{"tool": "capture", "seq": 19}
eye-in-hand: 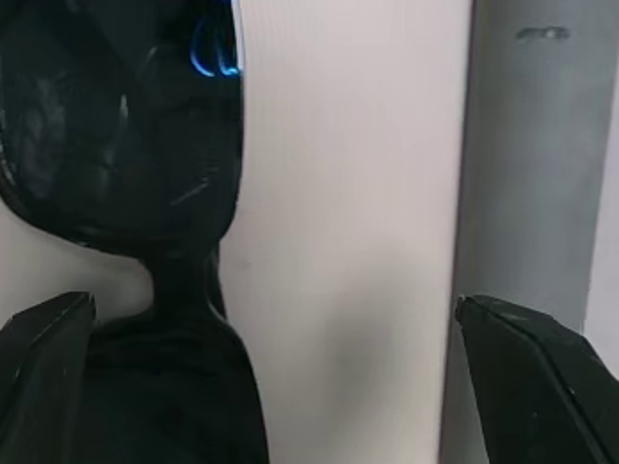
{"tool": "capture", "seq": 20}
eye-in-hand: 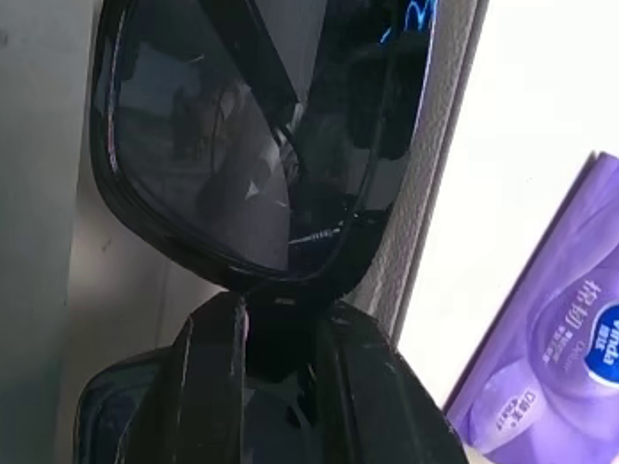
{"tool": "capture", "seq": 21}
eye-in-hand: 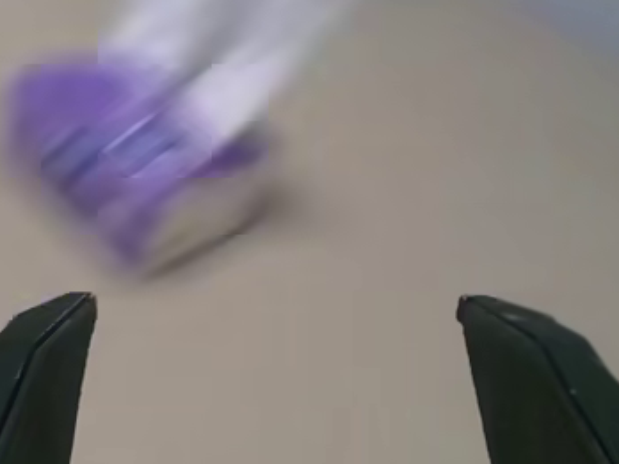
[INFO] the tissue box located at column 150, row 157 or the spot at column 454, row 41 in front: The tissue box located at column 150, row 157
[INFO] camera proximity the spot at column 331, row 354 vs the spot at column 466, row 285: The spot at column 331, row 354
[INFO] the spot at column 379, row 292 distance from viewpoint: 453 millimeters
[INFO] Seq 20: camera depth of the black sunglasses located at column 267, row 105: 115 millimeters
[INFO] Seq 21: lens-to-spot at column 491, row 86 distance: 814 millimeters
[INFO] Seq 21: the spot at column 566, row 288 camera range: 546 millimeters
